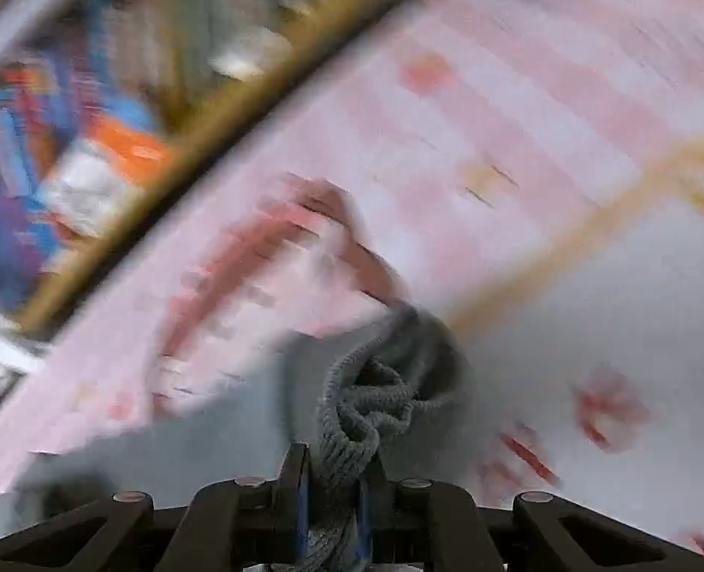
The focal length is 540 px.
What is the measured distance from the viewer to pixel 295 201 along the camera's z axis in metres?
0.39

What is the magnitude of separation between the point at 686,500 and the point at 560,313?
0.288 ft

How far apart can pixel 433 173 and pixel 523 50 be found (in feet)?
0.34

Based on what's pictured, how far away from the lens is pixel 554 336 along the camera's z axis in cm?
19.7

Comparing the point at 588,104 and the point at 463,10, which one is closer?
the point at 588,104

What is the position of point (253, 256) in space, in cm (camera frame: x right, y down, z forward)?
(-6.8, -2.1, 38.1)

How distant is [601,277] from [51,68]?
566 mm

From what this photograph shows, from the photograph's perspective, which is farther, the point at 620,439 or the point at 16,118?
the point at 16,118

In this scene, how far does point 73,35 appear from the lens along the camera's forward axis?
0.48 metres

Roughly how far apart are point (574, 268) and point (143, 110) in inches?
18.15

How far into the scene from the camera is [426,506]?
90 millimetres

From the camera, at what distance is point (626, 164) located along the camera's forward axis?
215 mm

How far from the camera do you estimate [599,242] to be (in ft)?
0.67

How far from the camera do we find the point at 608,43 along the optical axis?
26.2 centimetres

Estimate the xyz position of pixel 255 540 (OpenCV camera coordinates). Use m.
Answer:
(-0.016, 0.042, 0.084)

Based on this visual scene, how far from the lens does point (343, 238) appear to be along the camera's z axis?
1.052 ft

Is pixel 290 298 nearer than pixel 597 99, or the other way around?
pixel 597 99
